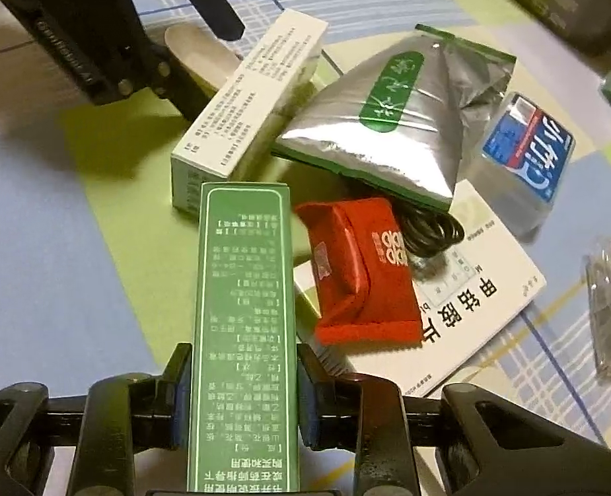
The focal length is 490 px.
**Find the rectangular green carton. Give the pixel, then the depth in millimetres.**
(244,310), 120mm

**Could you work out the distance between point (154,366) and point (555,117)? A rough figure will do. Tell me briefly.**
Point (154,366) and point (555,117) are 328mm apart.

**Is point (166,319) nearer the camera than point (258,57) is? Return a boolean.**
true

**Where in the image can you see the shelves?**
I'd need a view that shows the shelves, and this one doesn't.

